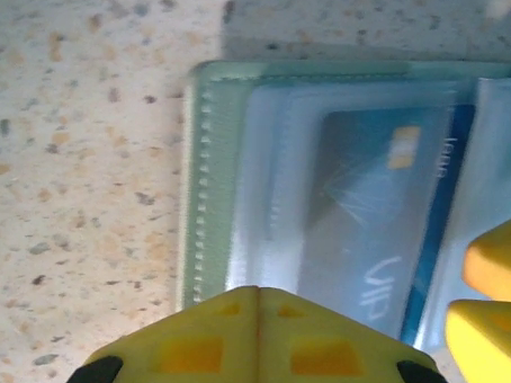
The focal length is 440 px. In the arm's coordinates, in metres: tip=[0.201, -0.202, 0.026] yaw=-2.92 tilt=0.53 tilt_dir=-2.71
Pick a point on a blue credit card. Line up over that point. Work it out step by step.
Blue credit card: pixel (456, 143)
Spot straight below the gripper: (232, 281)
Offset right in the picture ~ 0.067 m
Offset up in the picture ~ 0.025 m
Picture right, in the arm's axes = (cos(yaw), sin(yaw)) = (cos(-2.92), sin(-2.92)) = (-0.976, -0.220)
Picture up, in the arm's axes = (-sin(yaw), cos(yaw)) = (0.220, -0.976)
Move = offset right * picture right + offset up * picture up = 0.067 * (-0.976, -0.220) + 0.025 * (0.220, -0.976) = (-0.060, -0.039) m
New position = tip + move = (0.201, -0.202) + (-0.060, -0.039) = (0.141, -0.241) m
Distance to move = sqrt((-0.060)**2 + (-0.039)**2) = 0.072 m
Already lined up (within 0.02 m)? 0.072 >= 0.02, so no
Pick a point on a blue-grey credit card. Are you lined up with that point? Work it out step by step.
Blue-grey credit card: pixel (378, 157)
Spot straight below the gripper: (232, 281)
Offset right in the picture ~ 0.039 m
Offset up in the picture ~ 0.026 m
Picture right, in the arm's axes = (cos(yaw), sin(yaw)) = (cos(-2.92), sin(-2.92)) = (-0.976, -0.220)
Picture up, in the arm's axes = (-sin(yaw), cos(yaw)) = (0.220, -0.976)
Move = offset right * picture right + offset up * picture up = 0.039 * (-0.976, -0.220) + 0.026 * (0.220, -0.976) = (-0.032, -0.034) m
New position = tip + move = (0.201, -0.202) + (-0.032, -0.034) = (0.169, -0.236) m
Distance to move = sqrt((-0.032)**2 + (-0.034)**2) = 0.047 m
Lined up (within 0.02 m)? 0.047 >= 0.02, so no
